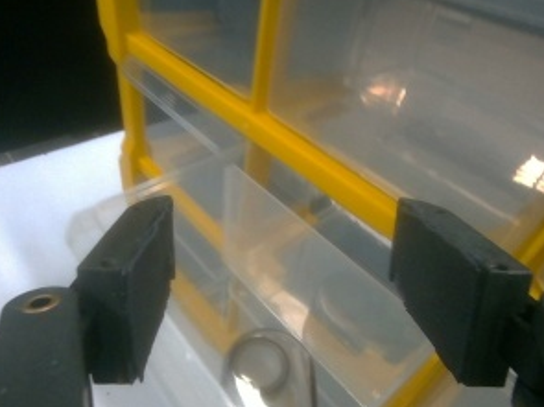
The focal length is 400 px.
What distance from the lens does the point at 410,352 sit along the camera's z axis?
0.177 meters

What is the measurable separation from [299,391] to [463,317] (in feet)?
0.396

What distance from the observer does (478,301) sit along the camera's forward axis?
71 millimetres

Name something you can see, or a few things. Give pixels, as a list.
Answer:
- ring (236, 358)

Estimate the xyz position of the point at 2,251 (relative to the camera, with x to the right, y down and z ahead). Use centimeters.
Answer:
(-25.6, 4.6, 36.5)

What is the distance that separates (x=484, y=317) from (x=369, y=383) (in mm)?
139

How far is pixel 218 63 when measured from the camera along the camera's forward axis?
19.9 centimetres

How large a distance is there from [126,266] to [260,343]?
13.3cm

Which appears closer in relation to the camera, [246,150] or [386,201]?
[386,201]

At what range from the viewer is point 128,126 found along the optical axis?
0.292m

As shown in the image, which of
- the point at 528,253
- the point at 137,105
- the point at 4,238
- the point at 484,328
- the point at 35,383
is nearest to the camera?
the point at 35,383

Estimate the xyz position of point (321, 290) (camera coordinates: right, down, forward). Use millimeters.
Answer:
(25, 44, 207)

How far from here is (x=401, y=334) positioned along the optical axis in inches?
6.97

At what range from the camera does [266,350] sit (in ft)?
0.611

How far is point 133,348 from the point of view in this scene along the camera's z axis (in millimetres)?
70

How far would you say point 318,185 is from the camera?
16.8 centimetres

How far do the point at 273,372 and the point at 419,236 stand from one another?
11.8cm

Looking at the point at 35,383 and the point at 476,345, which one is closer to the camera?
the point at 35,383
